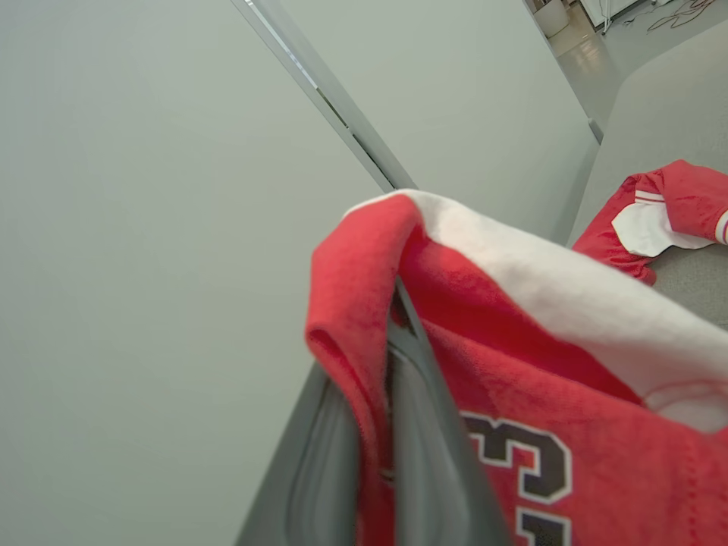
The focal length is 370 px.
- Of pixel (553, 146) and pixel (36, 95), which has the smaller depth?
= pixel (36, 95)
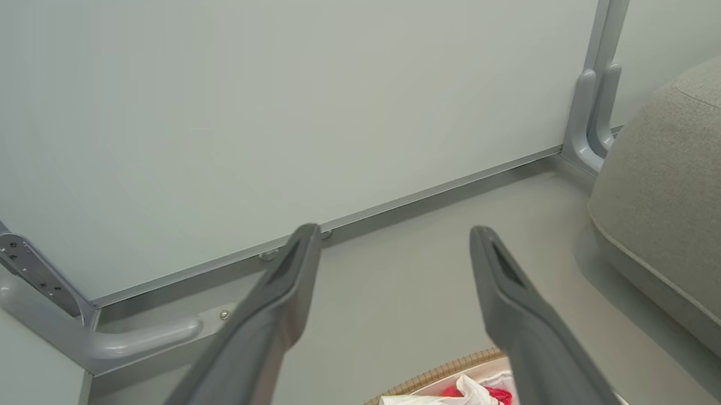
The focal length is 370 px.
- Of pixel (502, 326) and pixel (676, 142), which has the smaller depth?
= pixel (502, 326)
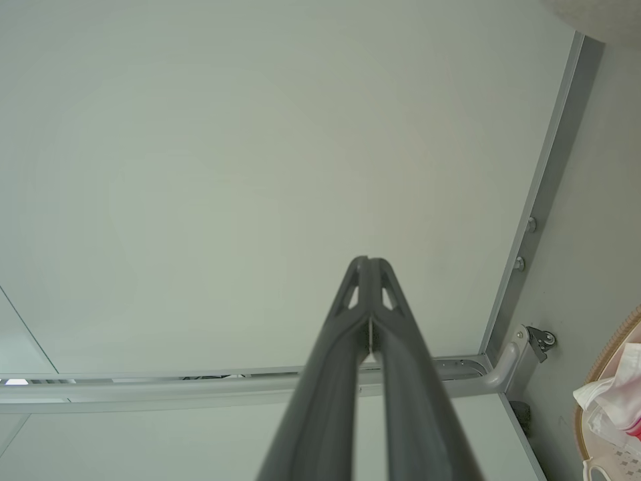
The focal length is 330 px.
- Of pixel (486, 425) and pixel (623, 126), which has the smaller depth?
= pixel (623, 126)
